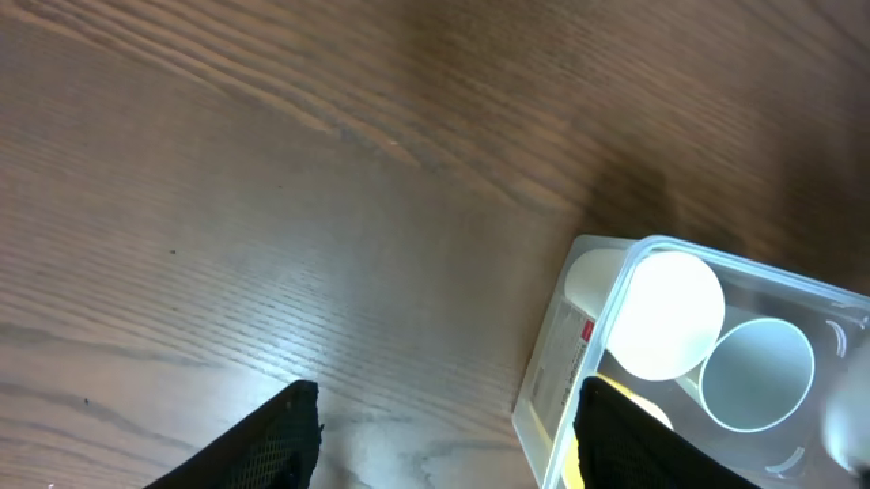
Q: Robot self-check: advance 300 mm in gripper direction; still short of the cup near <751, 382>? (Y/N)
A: N.
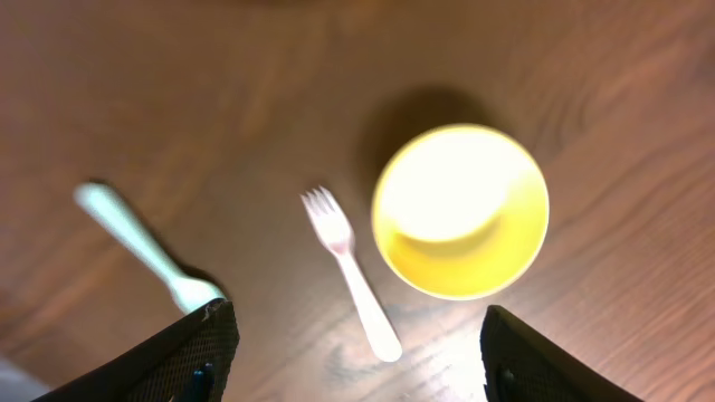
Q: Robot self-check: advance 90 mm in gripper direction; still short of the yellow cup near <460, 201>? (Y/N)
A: Y.
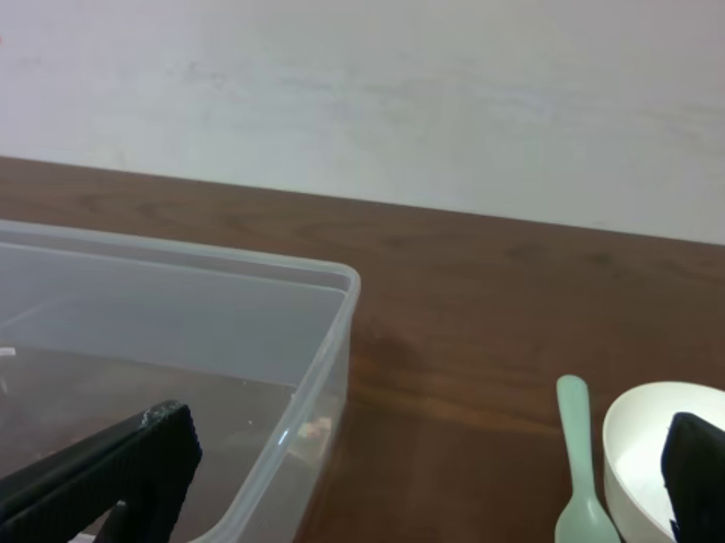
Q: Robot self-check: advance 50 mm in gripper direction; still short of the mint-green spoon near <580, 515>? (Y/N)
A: Y.
